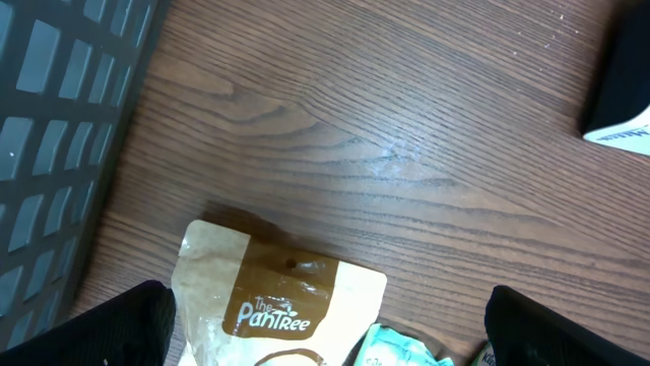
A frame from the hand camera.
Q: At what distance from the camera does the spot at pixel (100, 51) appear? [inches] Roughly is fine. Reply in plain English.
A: The spot at pixel (100, 51) has a depth from the camera of 6 inches.
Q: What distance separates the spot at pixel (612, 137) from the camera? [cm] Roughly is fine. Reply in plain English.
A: The range from the camera to the spot at pixel (612, 137) is 24 centimeters.
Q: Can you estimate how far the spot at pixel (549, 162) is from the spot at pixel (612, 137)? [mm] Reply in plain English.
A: Between the spot at pixel (612, 137) and the spot at pixel (549, 162), the distance is 42 millimeters.
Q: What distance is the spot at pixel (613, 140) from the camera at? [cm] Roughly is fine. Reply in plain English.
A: Seen from the camera, the spot at pixel (613, 140) lies at a depth of 25 centimeters.
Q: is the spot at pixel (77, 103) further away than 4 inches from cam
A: Yes
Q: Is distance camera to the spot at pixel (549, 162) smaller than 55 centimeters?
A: Yes
